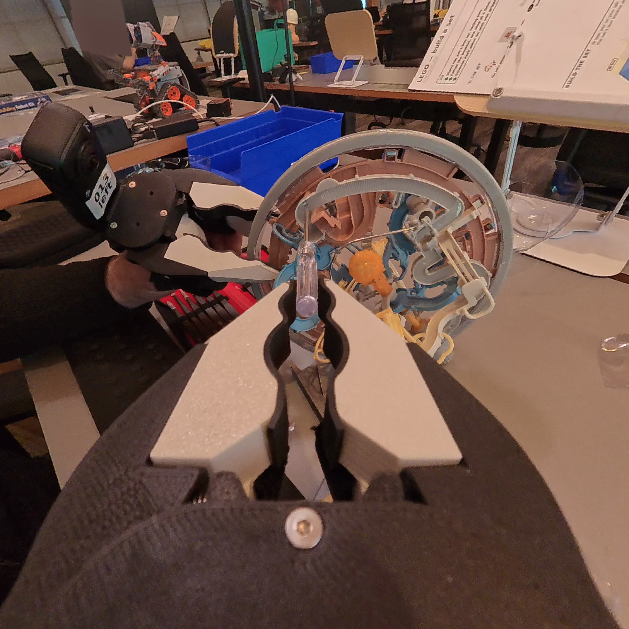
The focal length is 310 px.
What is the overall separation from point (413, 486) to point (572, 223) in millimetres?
580

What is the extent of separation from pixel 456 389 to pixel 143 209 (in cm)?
27.4

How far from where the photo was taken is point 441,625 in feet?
0.134

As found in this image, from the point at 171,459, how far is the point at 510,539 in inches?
2.47

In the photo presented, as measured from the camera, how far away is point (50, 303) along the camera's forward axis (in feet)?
1.092

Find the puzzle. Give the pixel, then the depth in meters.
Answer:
[491,199], 0.199 meters

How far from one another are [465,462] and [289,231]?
0.208 m

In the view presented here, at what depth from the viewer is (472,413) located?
7.4cm

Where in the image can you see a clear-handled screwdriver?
(306,275)

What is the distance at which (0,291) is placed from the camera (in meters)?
0.323

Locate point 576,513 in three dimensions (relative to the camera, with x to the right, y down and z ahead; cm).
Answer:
(18.6, 14.2, 22.7)

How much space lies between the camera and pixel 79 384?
1.037 ft

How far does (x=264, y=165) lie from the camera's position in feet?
1.985

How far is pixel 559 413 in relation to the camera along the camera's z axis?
28.0 centimetres

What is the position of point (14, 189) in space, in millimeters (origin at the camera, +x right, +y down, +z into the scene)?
(-573, -238, 581)

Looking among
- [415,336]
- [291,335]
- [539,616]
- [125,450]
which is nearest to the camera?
[539,616]

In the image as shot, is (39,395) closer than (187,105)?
Yes

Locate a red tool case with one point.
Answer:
[210,303]

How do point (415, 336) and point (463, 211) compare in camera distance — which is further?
point (415, 336)

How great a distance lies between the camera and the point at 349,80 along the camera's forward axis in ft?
6.722
